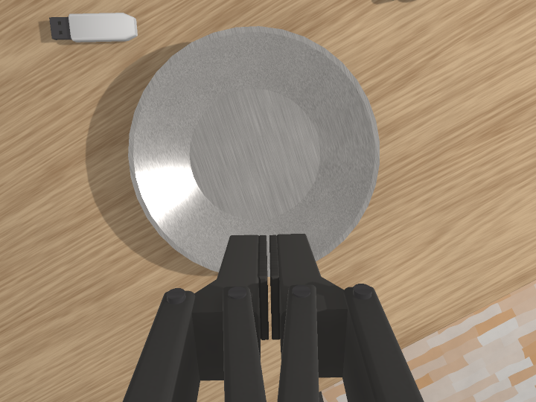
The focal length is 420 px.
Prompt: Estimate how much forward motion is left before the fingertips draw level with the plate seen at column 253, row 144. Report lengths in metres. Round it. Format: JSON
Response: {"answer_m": 0.14}

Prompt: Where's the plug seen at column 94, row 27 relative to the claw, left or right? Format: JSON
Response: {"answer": "left"}

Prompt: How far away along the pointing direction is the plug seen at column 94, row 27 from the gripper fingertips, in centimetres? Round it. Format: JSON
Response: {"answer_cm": 15}

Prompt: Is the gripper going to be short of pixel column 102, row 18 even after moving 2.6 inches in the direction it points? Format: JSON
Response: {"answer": true}

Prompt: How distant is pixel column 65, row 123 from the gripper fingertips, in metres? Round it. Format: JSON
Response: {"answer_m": 0.19}

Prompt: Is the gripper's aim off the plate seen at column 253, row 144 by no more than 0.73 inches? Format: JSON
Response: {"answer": true}

